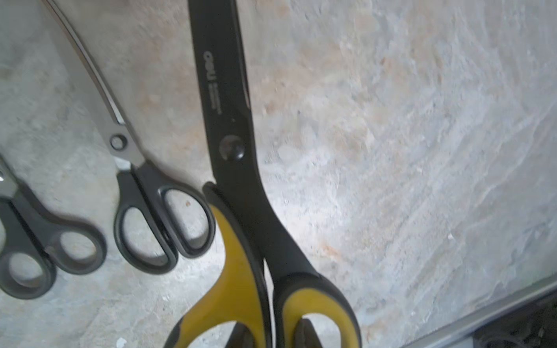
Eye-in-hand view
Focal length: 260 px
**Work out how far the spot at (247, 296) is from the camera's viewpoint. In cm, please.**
7.8

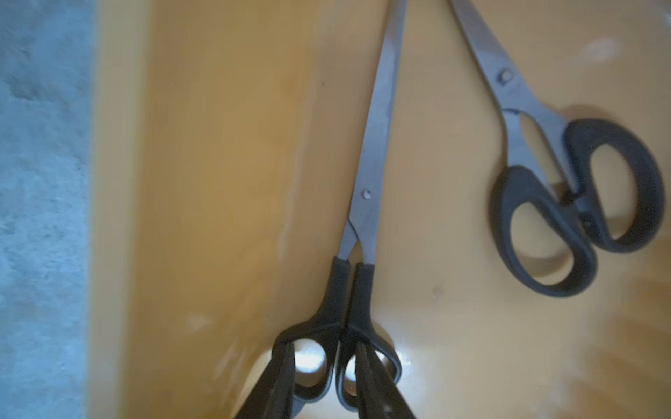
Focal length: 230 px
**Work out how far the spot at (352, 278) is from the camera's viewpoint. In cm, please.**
9.3

